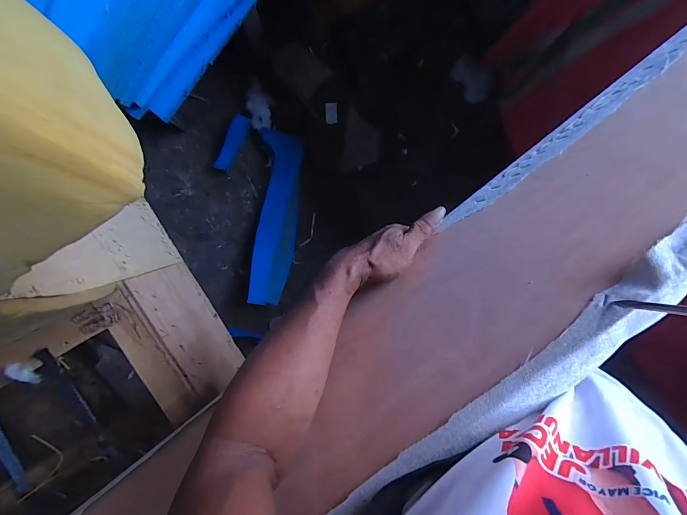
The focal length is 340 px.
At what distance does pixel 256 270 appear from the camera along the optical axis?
108.5 centimetres

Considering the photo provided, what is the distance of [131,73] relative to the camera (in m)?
0.621

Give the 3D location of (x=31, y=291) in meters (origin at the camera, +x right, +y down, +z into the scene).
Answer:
(-0.302, 0.033, 0.333)

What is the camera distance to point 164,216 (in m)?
1.087

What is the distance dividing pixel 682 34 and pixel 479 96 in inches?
28.63

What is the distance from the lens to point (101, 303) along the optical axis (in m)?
0.470

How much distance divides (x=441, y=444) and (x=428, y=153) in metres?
1.038

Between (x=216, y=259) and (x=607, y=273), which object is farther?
(x=216, y=259)

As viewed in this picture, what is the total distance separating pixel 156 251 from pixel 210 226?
553 millimetres

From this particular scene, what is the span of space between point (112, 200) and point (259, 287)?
0.884m

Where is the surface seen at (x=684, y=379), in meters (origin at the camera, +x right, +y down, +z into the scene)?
(1.144, 0.410, 1.153)

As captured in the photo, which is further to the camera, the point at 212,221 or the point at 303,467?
the point at 212,221

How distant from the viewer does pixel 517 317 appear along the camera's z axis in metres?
0.302

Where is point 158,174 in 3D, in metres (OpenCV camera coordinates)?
(-0.588, -0.263, 1.092)

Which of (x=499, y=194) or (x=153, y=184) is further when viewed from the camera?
(x=153, y=184)

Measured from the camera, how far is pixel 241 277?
1.151 m

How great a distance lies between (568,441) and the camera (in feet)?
0.837

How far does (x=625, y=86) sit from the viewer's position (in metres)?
0.384

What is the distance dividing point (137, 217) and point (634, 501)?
0.677 m

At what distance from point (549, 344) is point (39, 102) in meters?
0.354

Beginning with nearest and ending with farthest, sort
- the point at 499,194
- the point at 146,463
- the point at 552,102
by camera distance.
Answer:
the point at 499,194 < the point at 146,463 < the point at 552,102

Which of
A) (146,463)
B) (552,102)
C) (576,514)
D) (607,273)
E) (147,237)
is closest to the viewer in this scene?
(576,514)

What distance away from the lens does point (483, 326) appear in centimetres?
31.4
